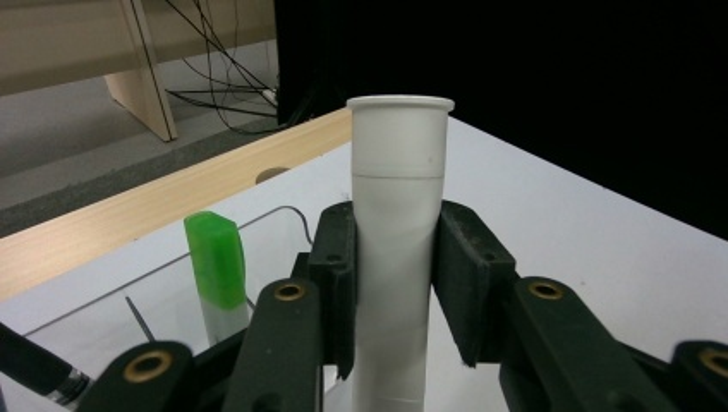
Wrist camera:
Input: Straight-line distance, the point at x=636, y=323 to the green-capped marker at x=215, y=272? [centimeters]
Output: 30.3 cm
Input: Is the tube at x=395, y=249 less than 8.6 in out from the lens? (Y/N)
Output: Y
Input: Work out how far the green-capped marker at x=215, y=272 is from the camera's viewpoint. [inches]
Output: 6.3 in
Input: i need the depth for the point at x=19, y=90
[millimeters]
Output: 1198 mm
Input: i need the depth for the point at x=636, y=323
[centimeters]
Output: 28.1 cm
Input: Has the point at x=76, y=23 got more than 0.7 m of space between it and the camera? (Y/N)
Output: Y
